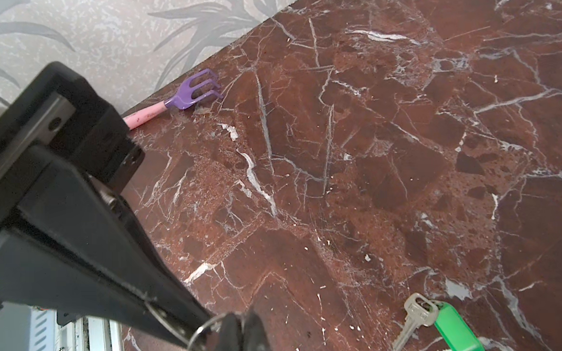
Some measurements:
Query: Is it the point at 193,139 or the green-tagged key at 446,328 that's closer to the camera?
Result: The green-tagged key at 446,328.
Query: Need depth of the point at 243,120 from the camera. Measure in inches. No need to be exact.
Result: About 20in.
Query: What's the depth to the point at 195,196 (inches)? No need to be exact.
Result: About 18in.
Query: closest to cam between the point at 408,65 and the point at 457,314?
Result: The point at 457,314.
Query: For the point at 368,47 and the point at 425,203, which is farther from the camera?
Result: The point at 368,47.
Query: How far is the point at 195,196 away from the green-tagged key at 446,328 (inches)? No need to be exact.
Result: About 13in.
